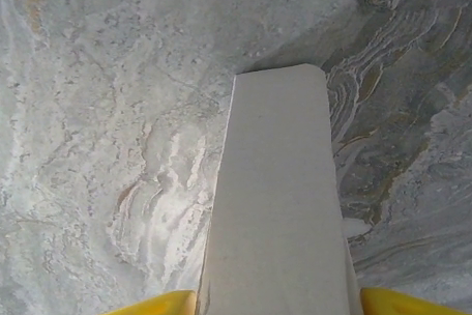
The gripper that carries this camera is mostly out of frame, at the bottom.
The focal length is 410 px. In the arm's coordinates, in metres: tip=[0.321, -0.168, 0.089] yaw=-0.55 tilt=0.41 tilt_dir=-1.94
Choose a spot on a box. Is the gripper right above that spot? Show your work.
Box: at (281, 251)
Spot straight below the gripper: (258, 95)
Offset right in the picture ≈ 0.001 m
Offset up in the picture ≈ 0.017 m (measured in the arm's xy plane; from this camera angle, the point appears below the landing spot)
Picture right, in the arm's axes = (cos(yaw), sin(yaw)) = (cos(-0.55), sin(-0.55)) = (0.853, -0.523)
Picture up, in the arm's axes = (-sin(yaw), cos(yaw)) = (0.523, 0.853)
Move = offset right × picture right + offset up × picture up = 0.001 × (0.853, -0.523) + 0.017 × (0.523, 0.853) = (0.010, 0.014) m
Goal = tip + move = (0.321, -0.168) + (0.010, 0.014) = (0.331, -0.154) m
Distance to move = √(0.010² + 0.014²) = 0.017 m
Lined up (within 0.02 m)? 0.017 < 0.02, so yes
